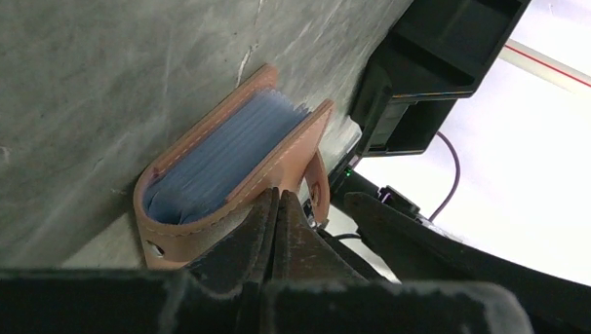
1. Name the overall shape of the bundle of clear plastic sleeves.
Roughly rectangular, with rounded corners.
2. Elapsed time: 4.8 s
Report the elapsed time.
4.8 s
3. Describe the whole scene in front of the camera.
A tan leather holder filled with clear plastic sleeves sits on a worn grey surface, near the dark gripper at the bottom of the view. A black device with a cable is at the upper right, next to a bright white area with a red line near the corner.
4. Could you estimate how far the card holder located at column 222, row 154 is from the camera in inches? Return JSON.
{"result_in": 5}
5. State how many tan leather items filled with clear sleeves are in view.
There is one.
